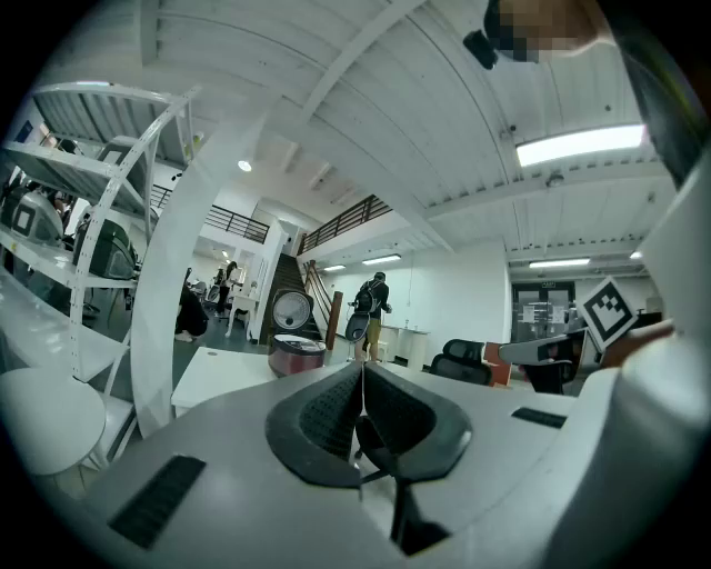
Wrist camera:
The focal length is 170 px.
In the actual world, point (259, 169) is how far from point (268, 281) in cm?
about 525 centimeters

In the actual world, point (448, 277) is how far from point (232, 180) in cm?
about 759 centimeters

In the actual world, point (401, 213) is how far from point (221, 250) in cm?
about 602 centimeters

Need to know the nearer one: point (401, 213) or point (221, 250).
point (401, 213)

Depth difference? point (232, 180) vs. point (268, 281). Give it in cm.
about 195 centimeters

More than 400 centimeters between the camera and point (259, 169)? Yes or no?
yes

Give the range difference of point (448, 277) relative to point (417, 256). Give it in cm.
about -69 centimeters

